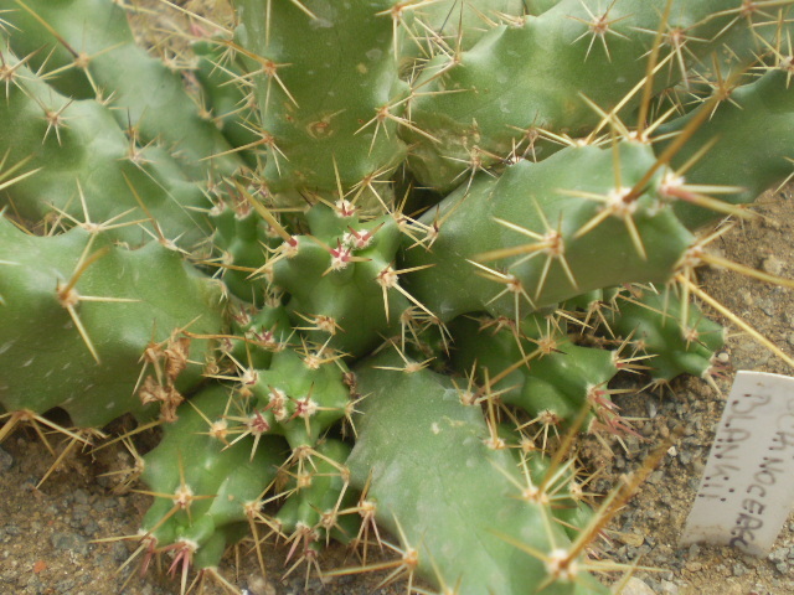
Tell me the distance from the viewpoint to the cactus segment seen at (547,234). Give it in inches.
~7.9in.
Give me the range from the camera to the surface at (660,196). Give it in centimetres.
~18.4cm.
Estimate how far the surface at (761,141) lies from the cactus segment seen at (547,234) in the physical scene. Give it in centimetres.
~8.7cm.
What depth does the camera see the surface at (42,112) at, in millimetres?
~262mm.
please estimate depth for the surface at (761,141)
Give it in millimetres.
~259mm.
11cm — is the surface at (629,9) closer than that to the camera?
No.
